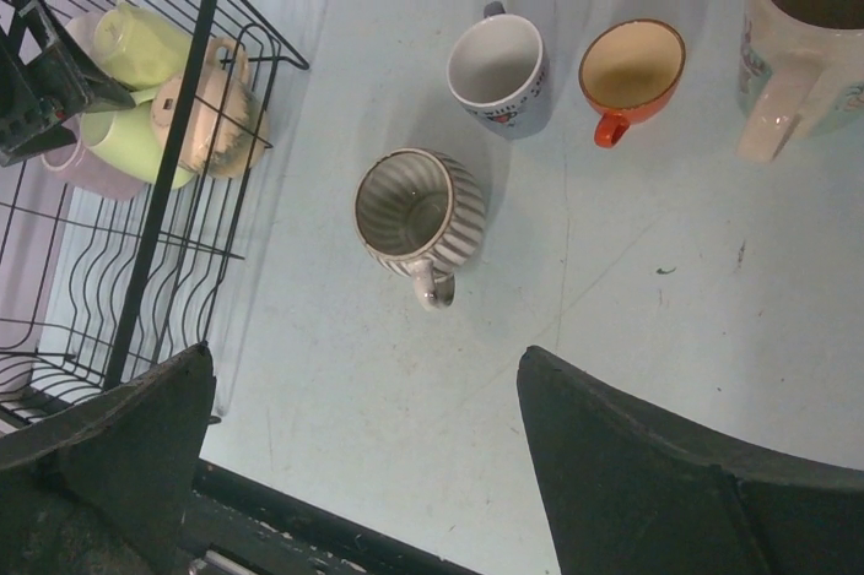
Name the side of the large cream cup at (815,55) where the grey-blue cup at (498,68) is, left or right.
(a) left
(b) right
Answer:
(a) left
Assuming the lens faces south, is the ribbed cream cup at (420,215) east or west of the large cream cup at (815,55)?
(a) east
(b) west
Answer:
(a) east
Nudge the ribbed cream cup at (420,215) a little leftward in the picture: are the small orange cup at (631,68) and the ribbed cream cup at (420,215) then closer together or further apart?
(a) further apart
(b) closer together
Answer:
(a) further apart
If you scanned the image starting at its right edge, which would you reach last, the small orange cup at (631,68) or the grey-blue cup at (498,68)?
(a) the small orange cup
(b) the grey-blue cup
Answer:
(b) the grey-blue cup
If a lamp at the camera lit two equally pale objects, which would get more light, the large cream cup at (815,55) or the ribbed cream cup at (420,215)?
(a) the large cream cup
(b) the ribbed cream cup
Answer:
(a) the large cream cup
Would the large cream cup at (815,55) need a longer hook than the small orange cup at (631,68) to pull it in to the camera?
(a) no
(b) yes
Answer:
(a) no
